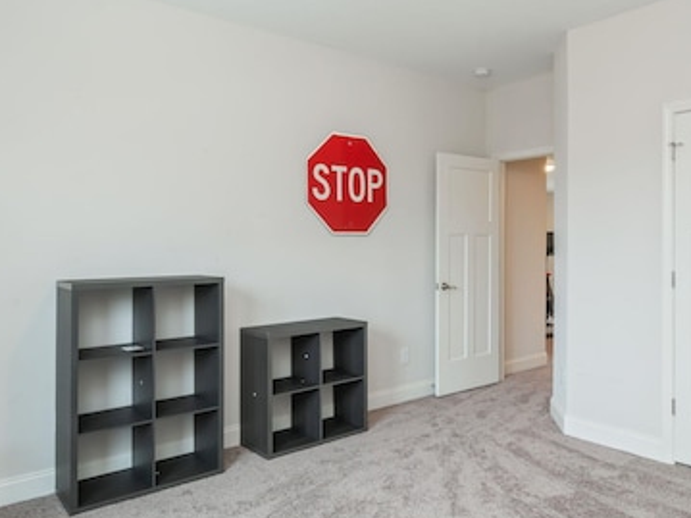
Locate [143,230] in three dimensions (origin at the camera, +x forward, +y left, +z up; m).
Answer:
(3.29, 1.12, 0.17)

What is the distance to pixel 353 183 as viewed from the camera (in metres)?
4.11

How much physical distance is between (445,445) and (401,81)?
108 inches

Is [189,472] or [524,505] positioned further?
[189,472]

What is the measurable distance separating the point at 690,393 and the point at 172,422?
2.98 m

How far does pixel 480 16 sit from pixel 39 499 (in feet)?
11.7

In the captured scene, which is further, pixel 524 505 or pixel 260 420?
pixel 260 420

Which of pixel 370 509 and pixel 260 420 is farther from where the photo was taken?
pixel 260 420

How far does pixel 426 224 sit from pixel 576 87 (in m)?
1.59

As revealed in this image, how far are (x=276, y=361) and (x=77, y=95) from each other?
1.96 meters

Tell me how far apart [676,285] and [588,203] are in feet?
2.46

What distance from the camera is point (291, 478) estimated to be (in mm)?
3075

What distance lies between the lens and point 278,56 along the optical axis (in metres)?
3.75

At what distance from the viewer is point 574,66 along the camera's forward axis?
346cm

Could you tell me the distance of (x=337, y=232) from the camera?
4.05m

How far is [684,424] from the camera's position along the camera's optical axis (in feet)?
9.78

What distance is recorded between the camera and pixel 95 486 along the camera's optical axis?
302 centimetres

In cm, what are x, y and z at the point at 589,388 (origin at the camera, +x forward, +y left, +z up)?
(345, -159, -83)

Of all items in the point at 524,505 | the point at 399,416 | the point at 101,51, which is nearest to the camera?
the point at 524,505

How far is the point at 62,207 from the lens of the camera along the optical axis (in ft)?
10.0

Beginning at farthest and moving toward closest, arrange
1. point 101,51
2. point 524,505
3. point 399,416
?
1. point 399,416
2. point 101,51
3. point 524,505

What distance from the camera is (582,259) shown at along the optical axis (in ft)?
11.4

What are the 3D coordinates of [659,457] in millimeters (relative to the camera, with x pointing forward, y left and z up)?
(3067, -1835, -1155)
